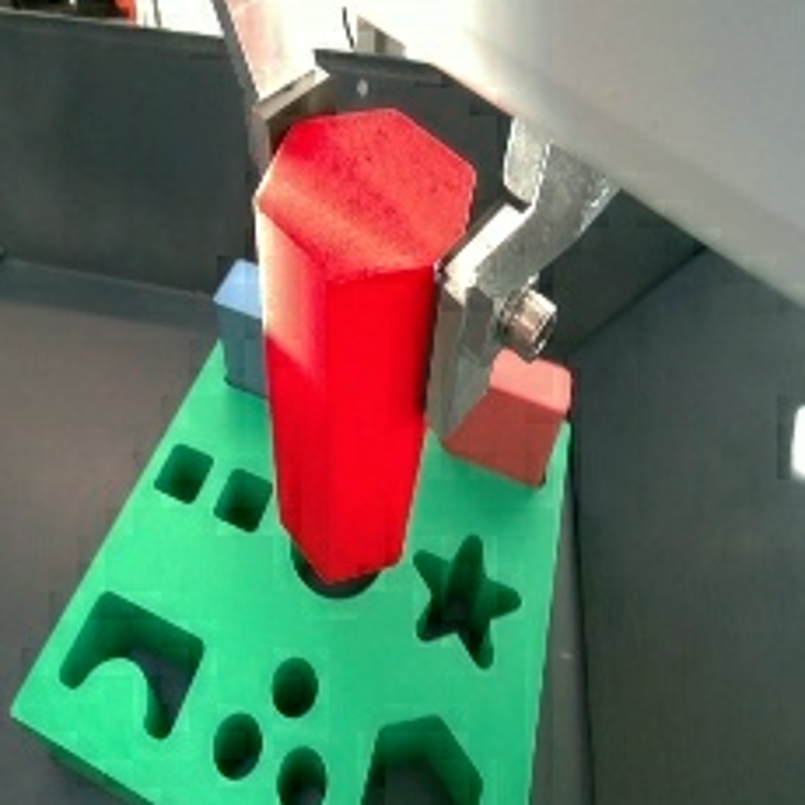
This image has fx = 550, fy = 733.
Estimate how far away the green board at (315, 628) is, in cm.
27.6
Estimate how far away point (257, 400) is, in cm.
34.5
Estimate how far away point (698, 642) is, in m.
0.268
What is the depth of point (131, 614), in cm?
28.8
